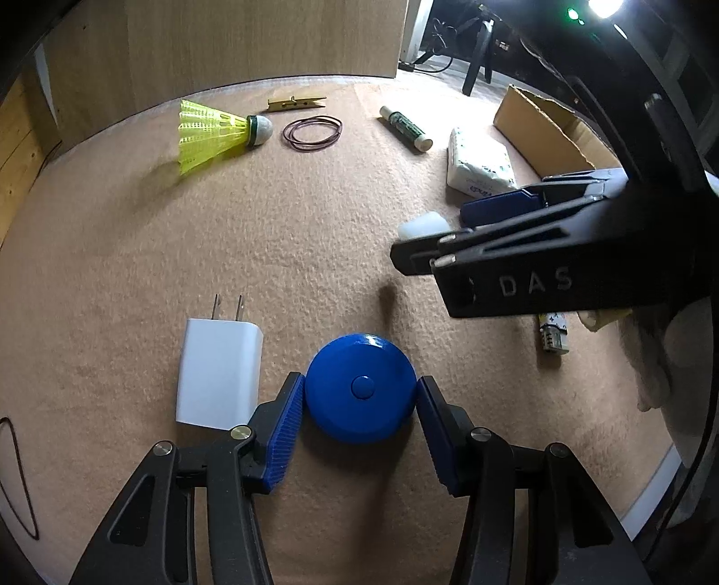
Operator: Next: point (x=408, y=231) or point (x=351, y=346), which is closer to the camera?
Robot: Point (x=351, y=346)
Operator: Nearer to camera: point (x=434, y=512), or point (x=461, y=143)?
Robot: Point (x=434, y=512)
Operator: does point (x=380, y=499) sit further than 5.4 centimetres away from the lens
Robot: Yes
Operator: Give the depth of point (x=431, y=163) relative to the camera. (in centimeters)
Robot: 20.5 centimetres
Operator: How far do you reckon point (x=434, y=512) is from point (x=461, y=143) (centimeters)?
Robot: 24.9 centimetres
